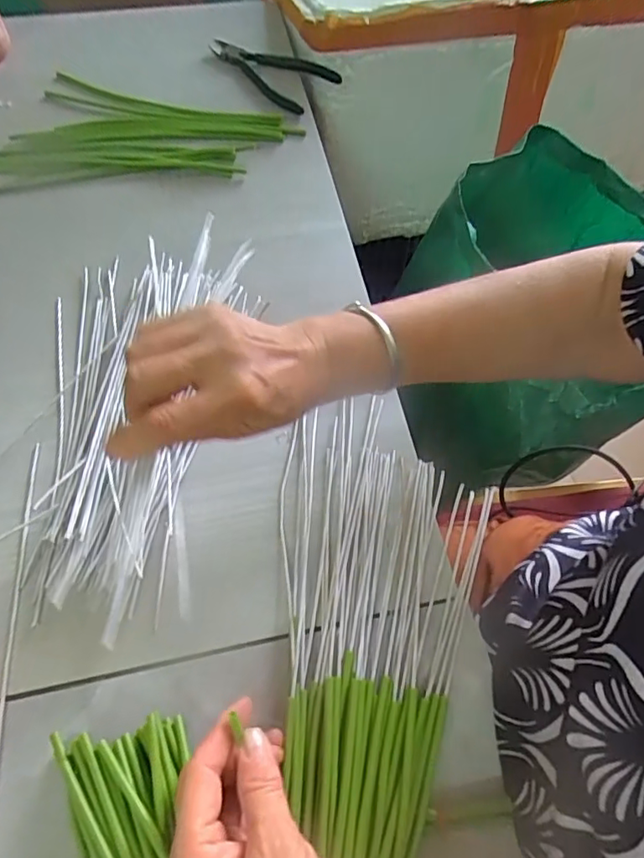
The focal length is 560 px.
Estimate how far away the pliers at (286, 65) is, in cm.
61.8
